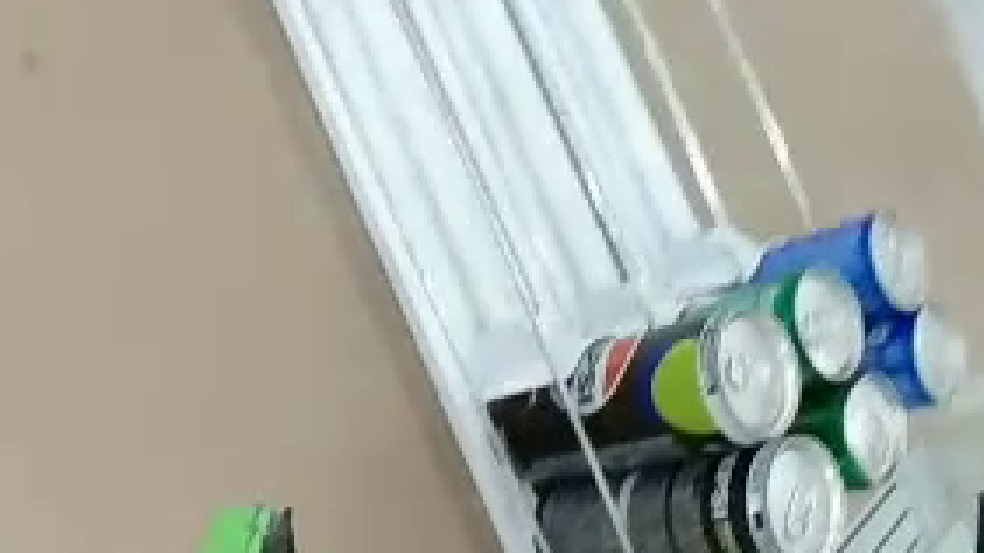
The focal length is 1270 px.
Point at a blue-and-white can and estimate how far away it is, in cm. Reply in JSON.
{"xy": [873, 253], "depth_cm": 58.1}
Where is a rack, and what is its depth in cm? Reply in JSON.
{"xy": [537, 218], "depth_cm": 63.2}
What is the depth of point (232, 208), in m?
0.528
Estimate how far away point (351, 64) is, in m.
0.587
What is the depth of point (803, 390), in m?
0.549
